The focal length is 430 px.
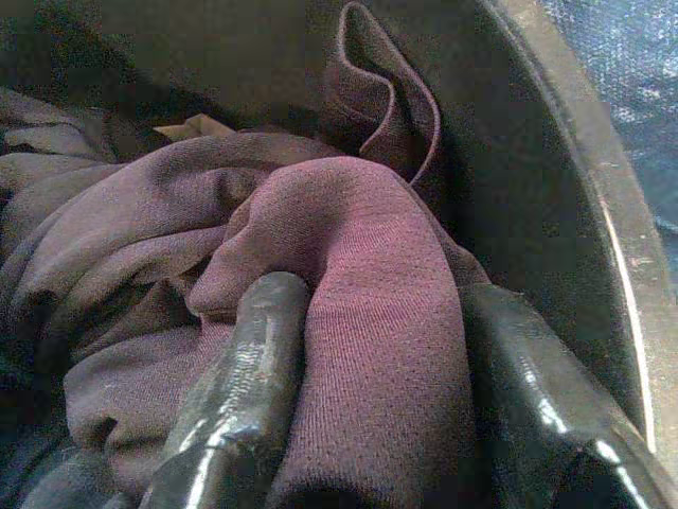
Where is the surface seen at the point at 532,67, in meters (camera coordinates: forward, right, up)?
(0.097, 0.043, 0.042)

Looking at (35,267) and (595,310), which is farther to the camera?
(35,267)

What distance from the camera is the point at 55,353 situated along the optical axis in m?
0.128

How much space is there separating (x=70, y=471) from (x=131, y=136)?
16.4 centimetres

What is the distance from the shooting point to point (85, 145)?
18.5 cm

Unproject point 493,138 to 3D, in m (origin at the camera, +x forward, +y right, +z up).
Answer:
(0.115, 0.040, 0.031)

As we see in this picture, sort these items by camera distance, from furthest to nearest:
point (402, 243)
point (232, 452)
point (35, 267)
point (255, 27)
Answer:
point (255, 27) → point (35, 267) → point (402, 243) → point (232, 452)

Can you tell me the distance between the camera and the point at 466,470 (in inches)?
2.61

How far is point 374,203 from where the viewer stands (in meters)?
0.091

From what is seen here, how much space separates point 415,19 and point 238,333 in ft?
0.322

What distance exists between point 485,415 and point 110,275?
10.0cm

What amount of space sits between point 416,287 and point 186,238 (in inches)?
2.84

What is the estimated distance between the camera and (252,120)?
0.225 meters

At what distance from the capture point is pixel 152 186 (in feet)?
0.400

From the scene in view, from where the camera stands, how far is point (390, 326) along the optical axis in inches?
2.74

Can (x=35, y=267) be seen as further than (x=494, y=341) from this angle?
Yes

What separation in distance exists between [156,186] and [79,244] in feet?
0.085

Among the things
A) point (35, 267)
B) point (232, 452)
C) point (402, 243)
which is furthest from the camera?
point (35, 267)

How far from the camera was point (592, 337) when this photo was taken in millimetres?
90

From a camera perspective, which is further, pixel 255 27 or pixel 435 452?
pixel 255 27

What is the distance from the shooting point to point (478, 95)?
11.4 cm

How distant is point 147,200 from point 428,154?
3.30 inches

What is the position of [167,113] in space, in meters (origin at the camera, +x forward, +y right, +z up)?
(0.229, -0.094, 0.075)
